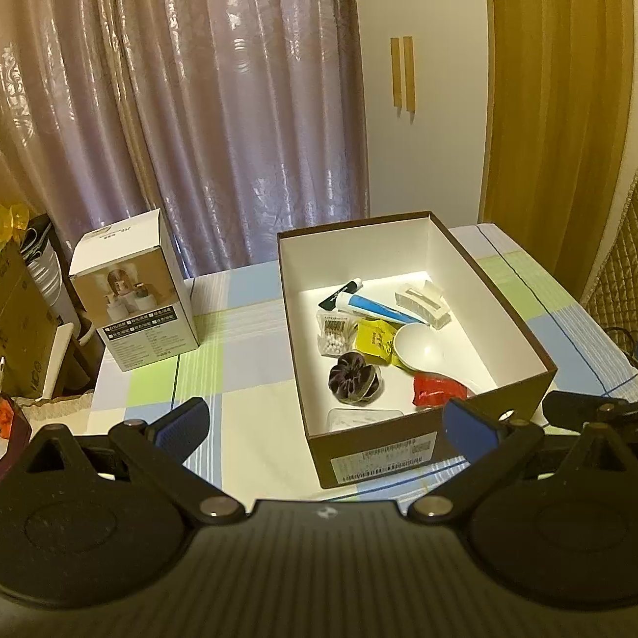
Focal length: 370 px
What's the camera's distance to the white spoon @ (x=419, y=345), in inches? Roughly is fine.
18 in.
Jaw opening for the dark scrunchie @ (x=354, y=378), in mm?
I'd estimate 62 mm.
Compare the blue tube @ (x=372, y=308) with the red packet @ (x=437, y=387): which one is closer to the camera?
It looks like the red packet is nearer.
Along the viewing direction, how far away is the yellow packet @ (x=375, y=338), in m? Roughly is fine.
About 0.46 m from the camera.
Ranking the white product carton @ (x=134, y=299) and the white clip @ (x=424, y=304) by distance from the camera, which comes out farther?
The white clip is more distant.
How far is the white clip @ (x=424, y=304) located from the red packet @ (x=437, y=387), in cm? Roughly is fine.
About 14 cm apart.
